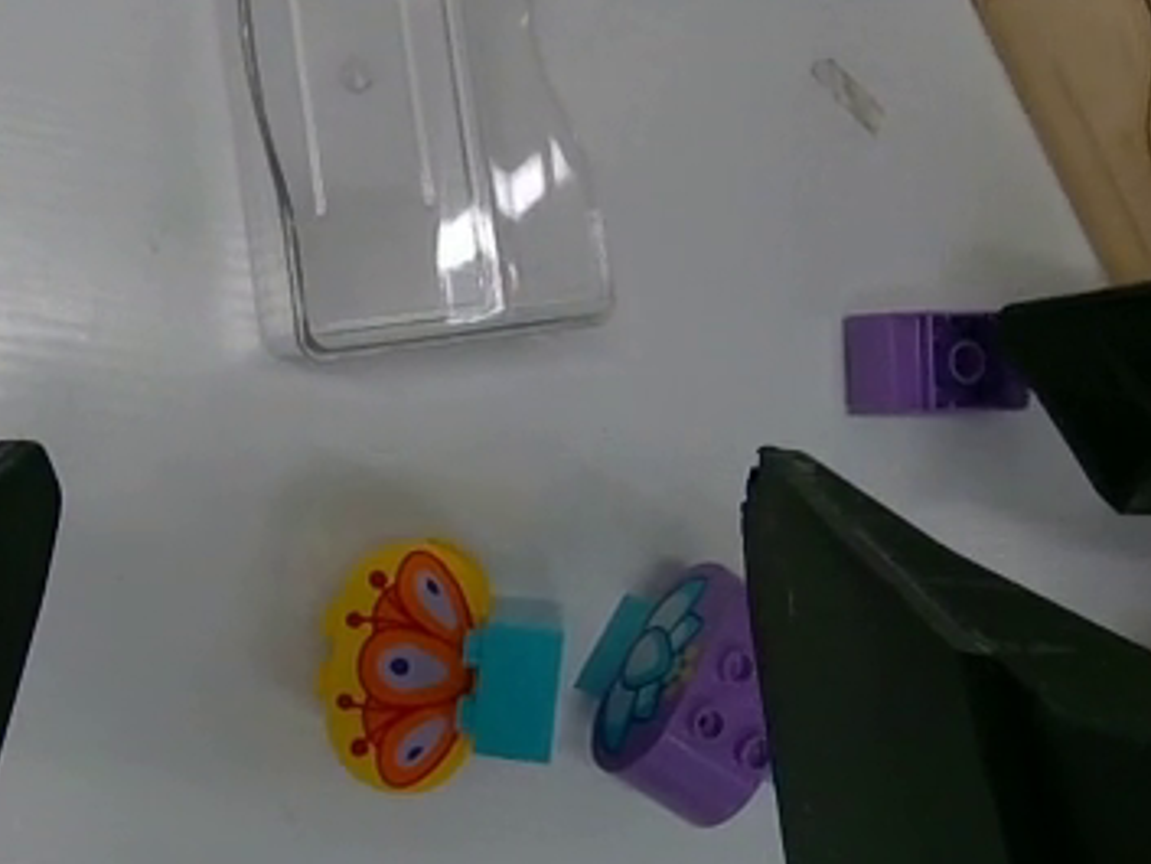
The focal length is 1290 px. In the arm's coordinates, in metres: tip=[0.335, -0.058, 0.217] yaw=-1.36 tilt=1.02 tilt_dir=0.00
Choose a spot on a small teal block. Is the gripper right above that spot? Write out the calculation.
Small teal block: pixel (513, 650)
Where the gripper would land: (162, 471)
Offset right in the picture ~ 0.077 m
Offset up in the picture ~ -0.042 m
Picture right, in the arm's axes = (cos(yaw), sin(yaw)) = (cos(-1.36), sin(-1.36)) = (0.209, -0.978)
Picture up, in the arm's axes = (-sin(yaw), cos(yaw)) = (0.978, 0.209)
Move = offset right * picture right + offset up * picture up = 0.077 * (0.209, -0.978) + (-0.042) * (0.978, 0.209) = (-0.025, -0.084) m
Target = tip + move = (0.335, -0.058) + (-0.025, -0.084) = (0.310, -0.142) m
Distance to move = sqrt((-0.025)**2 + (-0.084)**2) = 0.088 m
Lined up (within 0.02 m)? 0.088 >= 0.02, so no
